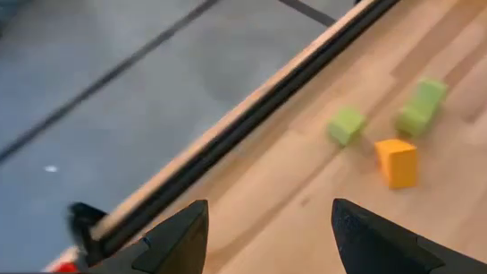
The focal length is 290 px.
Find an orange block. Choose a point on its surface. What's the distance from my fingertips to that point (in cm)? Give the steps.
Where the fingertips would meet: pixel (274, 214), depth ≈ 11.0 cm
Orange block: pixel (395, 151), depth ≈ 29.5 cm
Ahead = object depth - fingertip depth = 29.5 - 11.0 = 18.5 cm
Right of the fingertips ≈ 14.1 cm
Down from the fingertips ≈ -3.2 cm
Total distance = √(ahead² + right² + down²) = √(18.5² + 14.1² + (-3.2)²) = 23.5 cm
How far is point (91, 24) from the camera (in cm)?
186.7
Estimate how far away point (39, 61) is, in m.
1.780
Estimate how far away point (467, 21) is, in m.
0.390
